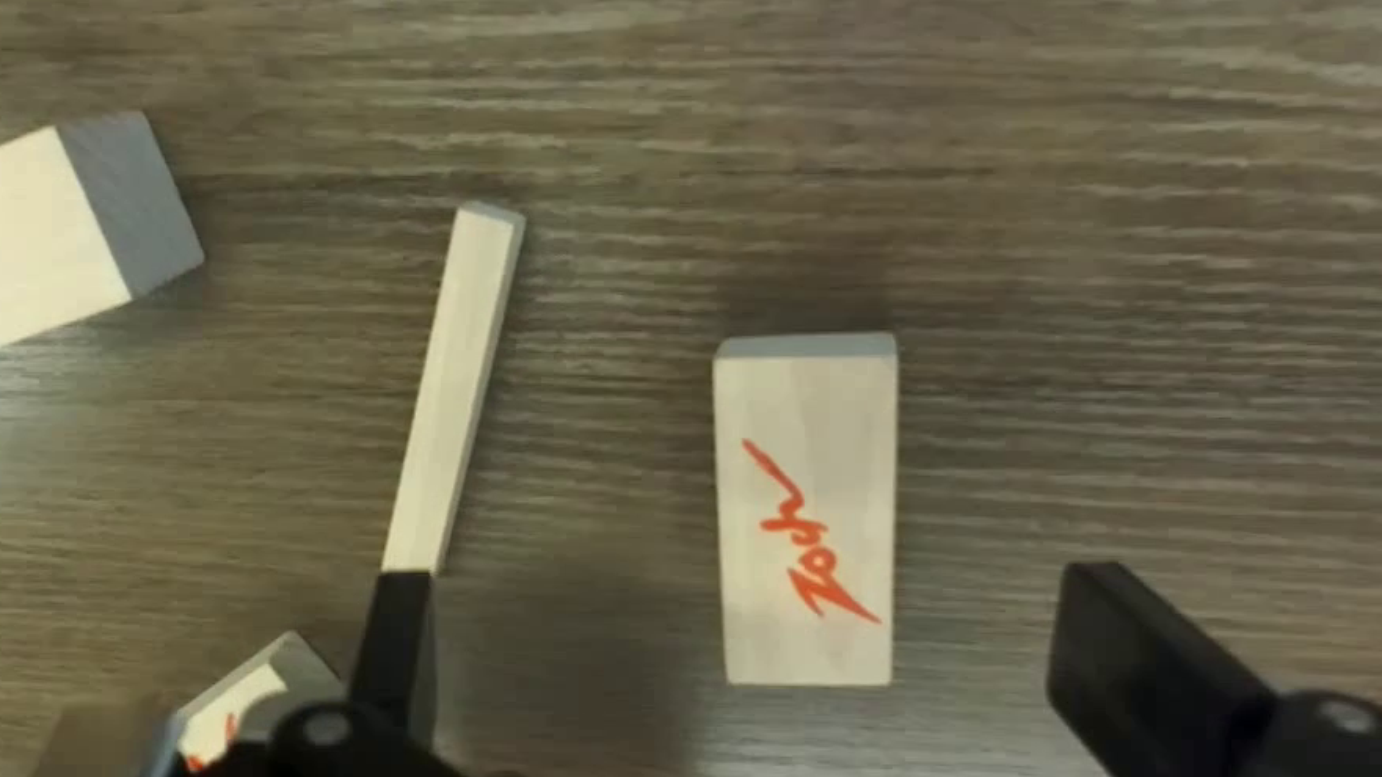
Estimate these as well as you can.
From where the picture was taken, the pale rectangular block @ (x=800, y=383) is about 0.18 m away.
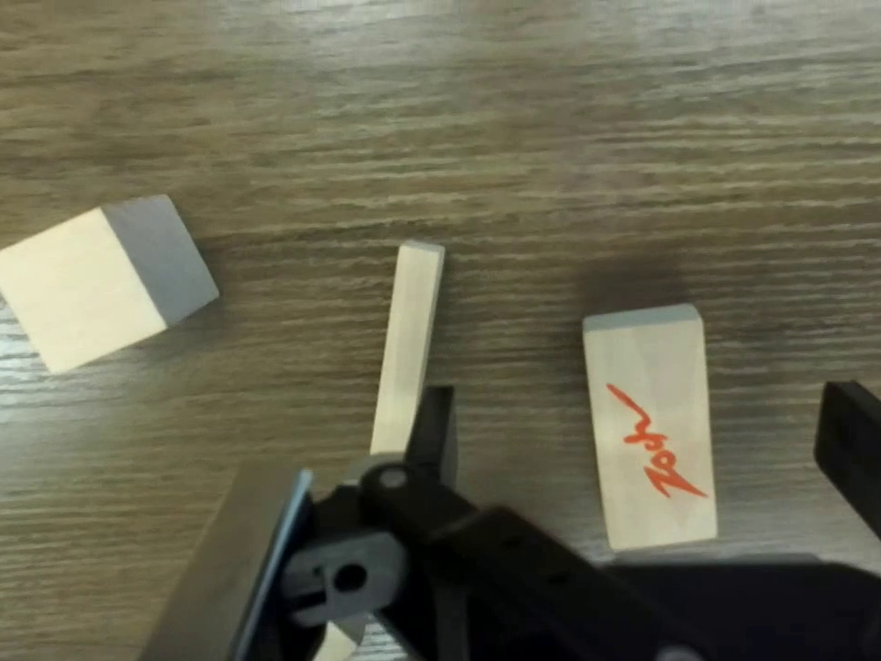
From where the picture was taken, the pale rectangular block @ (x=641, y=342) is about 0.15 m away.
